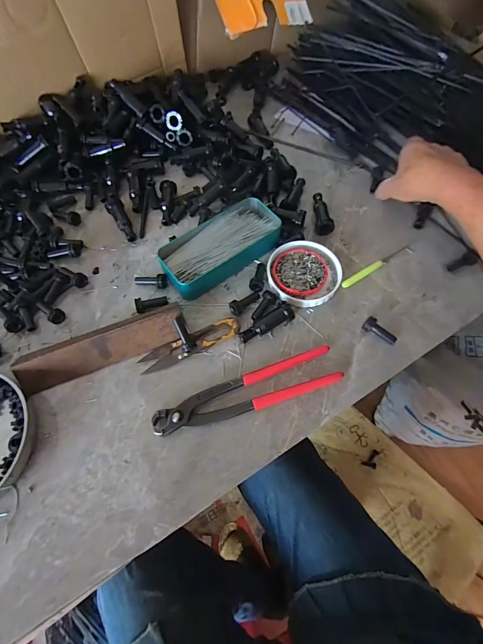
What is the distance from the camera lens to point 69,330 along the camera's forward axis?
0.387m

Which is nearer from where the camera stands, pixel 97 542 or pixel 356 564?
pixel 97 542

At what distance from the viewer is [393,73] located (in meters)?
0.546

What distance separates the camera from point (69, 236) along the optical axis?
454 mm

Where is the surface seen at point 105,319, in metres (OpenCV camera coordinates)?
(-0.162, -0.003, 0.391)

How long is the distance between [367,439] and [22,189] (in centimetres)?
110.9

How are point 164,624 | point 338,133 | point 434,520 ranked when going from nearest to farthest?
point 164,624 < point 338,133 < point 434,520

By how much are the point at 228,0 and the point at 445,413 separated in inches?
38.56

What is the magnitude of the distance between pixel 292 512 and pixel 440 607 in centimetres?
19.3

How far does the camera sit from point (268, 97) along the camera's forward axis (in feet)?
1.927

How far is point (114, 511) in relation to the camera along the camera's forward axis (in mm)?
301

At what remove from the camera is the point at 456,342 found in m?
0.871

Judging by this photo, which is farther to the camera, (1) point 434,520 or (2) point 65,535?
(1) point 434,520

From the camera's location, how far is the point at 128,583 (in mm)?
428

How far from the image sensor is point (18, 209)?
1.517 ft

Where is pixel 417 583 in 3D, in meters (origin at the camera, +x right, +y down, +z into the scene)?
(0.218, 0.325, 0.406)

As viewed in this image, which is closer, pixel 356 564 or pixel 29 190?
pixel 356 564

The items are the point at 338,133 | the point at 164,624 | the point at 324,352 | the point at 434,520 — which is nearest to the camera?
the point at 324,352

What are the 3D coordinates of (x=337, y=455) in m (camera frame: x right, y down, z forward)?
(0.309, 0.429, 1.051)

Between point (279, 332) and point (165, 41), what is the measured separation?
1.733ft

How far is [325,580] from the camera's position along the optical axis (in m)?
0.419

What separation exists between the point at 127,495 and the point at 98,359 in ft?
0.457

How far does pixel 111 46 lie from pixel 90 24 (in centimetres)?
3.9
